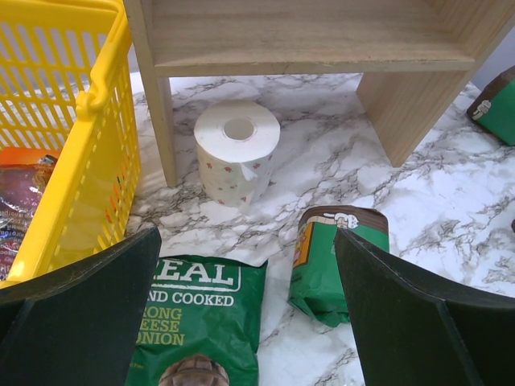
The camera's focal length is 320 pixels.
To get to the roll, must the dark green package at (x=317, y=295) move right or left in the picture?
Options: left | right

left

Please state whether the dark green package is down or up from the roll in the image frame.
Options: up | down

down

